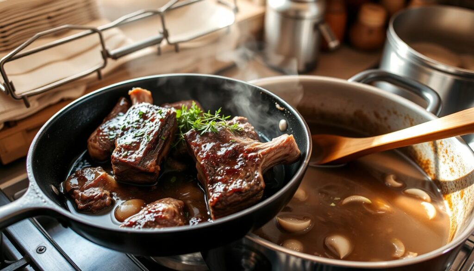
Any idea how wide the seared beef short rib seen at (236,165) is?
8.2 centimetres
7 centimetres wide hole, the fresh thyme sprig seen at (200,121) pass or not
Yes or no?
Yes
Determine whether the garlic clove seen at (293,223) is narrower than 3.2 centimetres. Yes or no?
Yes
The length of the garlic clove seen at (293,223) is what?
3.6 centimetres
